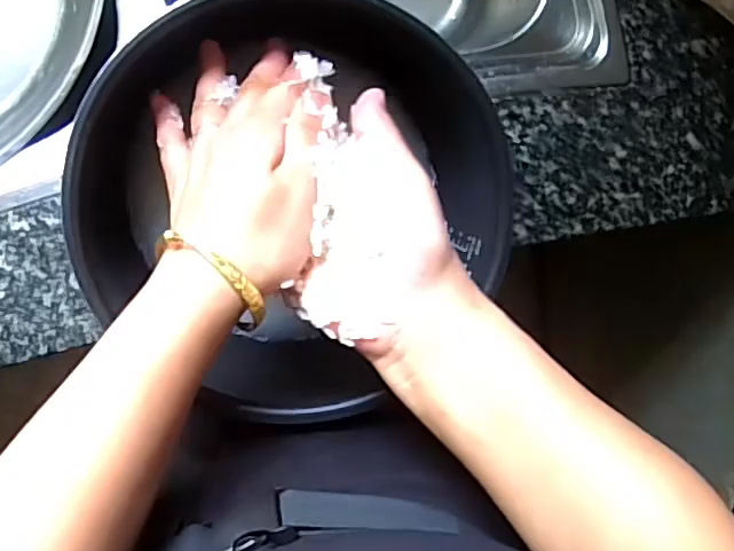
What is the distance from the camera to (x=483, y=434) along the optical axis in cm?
30.4

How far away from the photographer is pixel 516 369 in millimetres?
301

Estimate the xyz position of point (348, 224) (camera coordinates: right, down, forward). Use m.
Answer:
(-0.008, -0.023, 0.322)

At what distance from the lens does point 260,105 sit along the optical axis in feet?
1.121

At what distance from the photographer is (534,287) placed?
1.306 m

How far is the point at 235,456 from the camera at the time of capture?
37.8cm

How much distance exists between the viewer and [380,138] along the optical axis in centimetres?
32.1

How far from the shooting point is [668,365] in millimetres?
883

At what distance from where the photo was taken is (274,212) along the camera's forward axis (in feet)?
0.999

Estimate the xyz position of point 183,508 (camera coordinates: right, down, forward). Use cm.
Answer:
(-9.6, 12.3, 35.0)

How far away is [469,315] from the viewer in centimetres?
30.6

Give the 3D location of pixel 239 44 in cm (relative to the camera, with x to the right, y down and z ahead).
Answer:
(-6.5, -13.2, 37.9)
